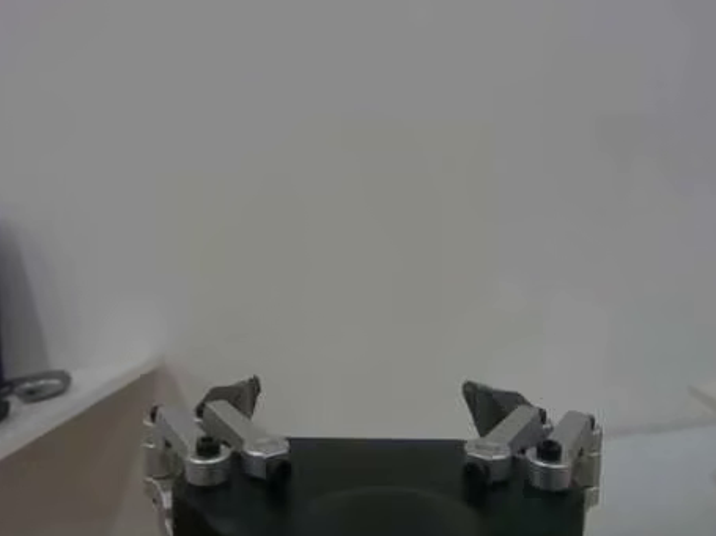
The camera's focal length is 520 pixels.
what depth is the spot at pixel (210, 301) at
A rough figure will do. 27 inches
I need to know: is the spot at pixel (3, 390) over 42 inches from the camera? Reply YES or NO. NO
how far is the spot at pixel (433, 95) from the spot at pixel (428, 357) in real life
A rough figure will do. 13 inches
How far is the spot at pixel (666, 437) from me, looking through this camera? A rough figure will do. 23 inches
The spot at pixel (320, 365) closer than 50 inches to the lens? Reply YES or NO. YES
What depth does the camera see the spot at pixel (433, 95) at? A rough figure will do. 24 inches
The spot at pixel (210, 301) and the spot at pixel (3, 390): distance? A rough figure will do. 10 inches
